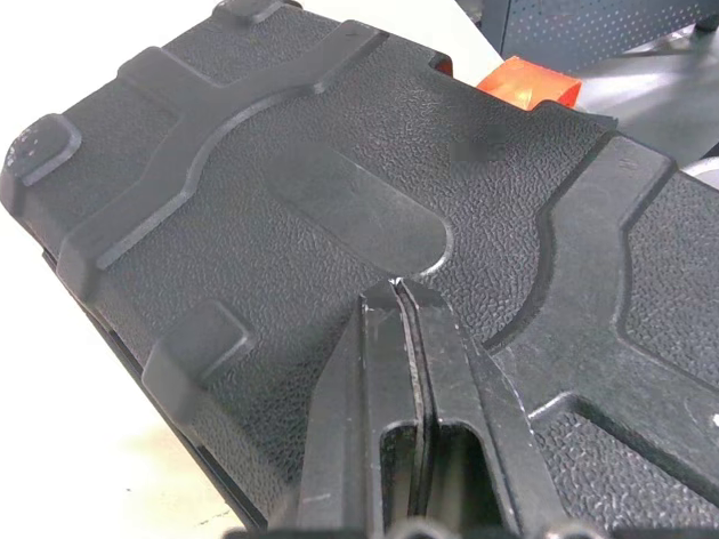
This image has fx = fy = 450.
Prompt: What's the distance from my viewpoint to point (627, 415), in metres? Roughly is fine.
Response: 0.09

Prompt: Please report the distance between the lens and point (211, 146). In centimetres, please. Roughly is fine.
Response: 16

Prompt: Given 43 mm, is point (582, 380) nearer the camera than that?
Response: no

